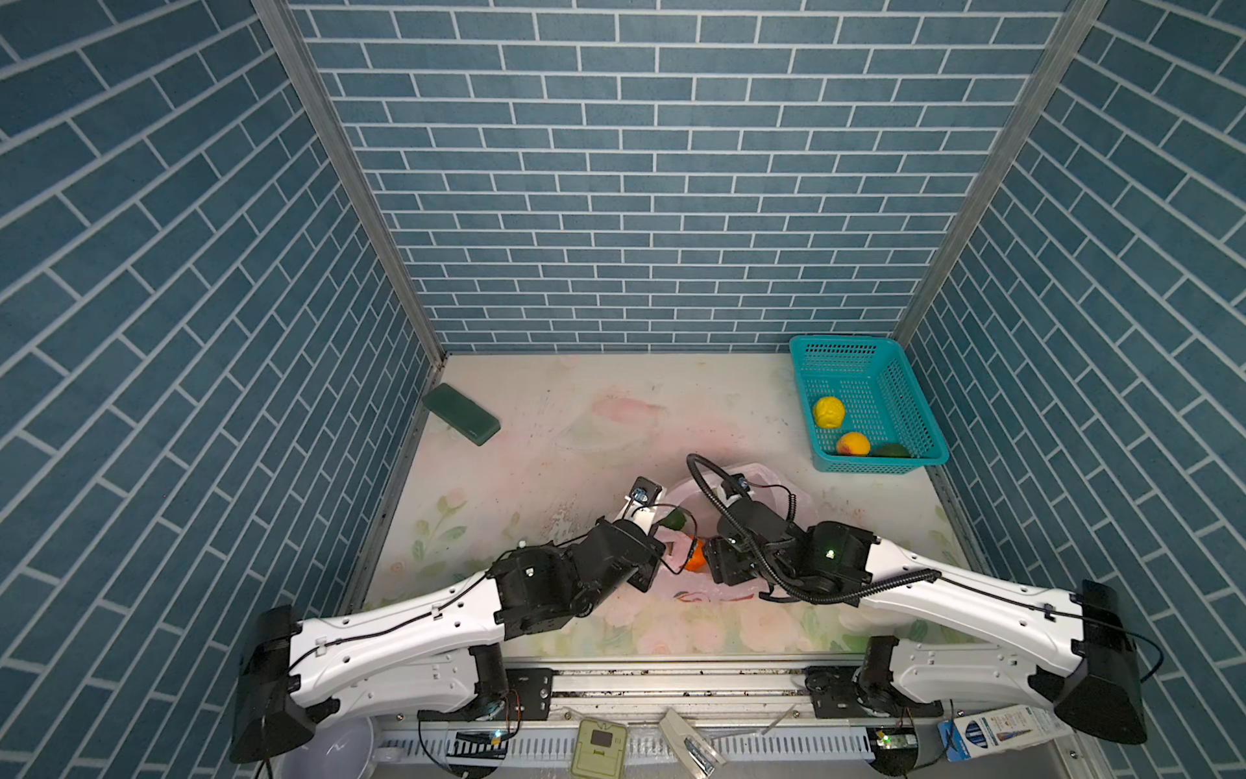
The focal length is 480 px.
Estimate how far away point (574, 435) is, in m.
1.086
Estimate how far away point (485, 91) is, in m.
0.810
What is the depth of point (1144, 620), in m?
0.638
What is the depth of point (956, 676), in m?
0.559
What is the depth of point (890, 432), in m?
1.083
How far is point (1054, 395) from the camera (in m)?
0.782
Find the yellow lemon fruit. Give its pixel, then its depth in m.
(829, 411), 1.055 m
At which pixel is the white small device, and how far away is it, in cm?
(695, 752), 68.8 cm
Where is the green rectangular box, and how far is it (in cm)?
(476, 423), 110.1 cm
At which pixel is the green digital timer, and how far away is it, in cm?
(601, 748), 69.1 cm
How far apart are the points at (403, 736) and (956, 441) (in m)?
1.156
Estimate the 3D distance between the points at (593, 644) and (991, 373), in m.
0.894
